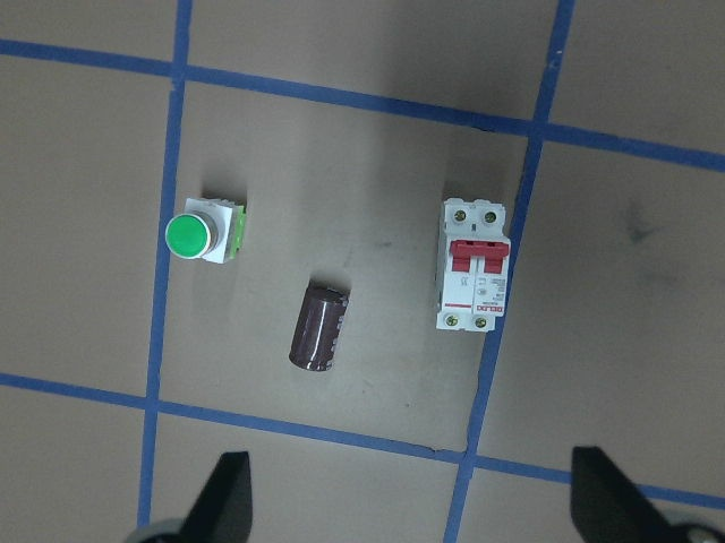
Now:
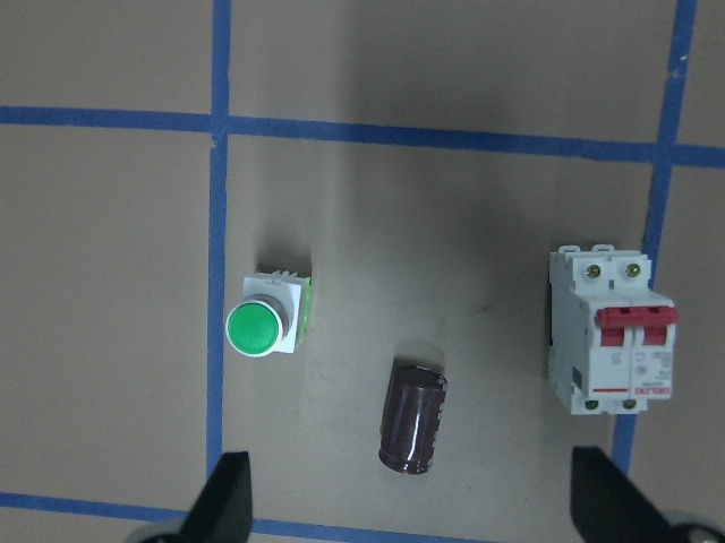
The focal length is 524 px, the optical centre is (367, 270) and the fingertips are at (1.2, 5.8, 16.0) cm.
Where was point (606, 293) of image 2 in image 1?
[468, 233]
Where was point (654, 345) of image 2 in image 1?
[493, 273]
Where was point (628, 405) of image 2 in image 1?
[480, 324]
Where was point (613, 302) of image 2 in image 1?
[466, 237]
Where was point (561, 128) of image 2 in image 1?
[457, 101]
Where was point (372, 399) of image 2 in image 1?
[289, 312]
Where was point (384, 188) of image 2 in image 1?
[312, 138]
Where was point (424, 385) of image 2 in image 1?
[327, 299]
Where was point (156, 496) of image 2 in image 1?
[106, 380]
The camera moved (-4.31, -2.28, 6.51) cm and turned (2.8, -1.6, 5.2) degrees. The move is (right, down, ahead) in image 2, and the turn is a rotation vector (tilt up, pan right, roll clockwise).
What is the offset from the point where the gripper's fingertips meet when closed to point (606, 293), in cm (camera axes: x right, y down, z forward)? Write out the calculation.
Same point in image 1: (468, 233)
Lens distortion: small
Corrected for the turn = (468, 233) rotated by (-2.8, 1.6, -5.2) degrees = (480, 249)
Shift in x = 480 - 606 = -126 px
Pixels from centre = 480 - 367 = 113 px
Depth = (focal length * move right - pixels from centre * move ahead) / shift = (524 * (-4.31) - 113 * 6.51) / (-126) = (-2258.44 - 735.63) / (-126) = -2994.07 / (-126) = 23.8 cm
Right of the camera = (x - centre x) * depth / focal length = (606 - 367) * 23.8 / 524 = 10.9 cm
Down from the camera = (y - centre y) * depth / focal length = (293 - 270) * 23.8 / 524 = 1.0 cm
Offset = (right, down, depth) - fingertips = (10.9, 1.0, 23.8) - (1.2, 5.8, 16.0) = (9.7, -4.8, 7.8) cm
Would the fingertips close on that exact spot? no
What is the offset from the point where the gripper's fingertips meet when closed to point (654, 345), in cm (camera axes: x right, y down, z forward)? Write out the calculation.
Same point in image 1: (493, 273)
Lens distortion: small
Corrected for the turn = (493, 273) rotated by (-2.8, 1.6, -5.2) degrees = (510, 287)
Shift in x = 510 - 654 = -144 px
Pixels from centre = 510 - 367 = 143 px
Depth = (focal length * move right - pixels from centre * move ahead) / shift = (524 * (-4.31) - 143 * 6.51) / (-144) = (-2258.44 - 930.93) / (-144) = -3189.37 / (-144) = 22.1 cm
Right of the camera = (x - centre x) * depth / focal length = (654 - 367) * 22.1 / 524 = 12.1 cm
Down from the camera = (y - centre y) * depth / focal length = (345 - 270) * 22.1 / 524 = 3.2 cm
Offset = (right, down, depth) - fingertips = (12.1, 3.2, 22.1) - (1.2, 5.8, 16.0) = (10.9, -2.6, 6.1) cm
Would the fingertips close on that exact spot? no
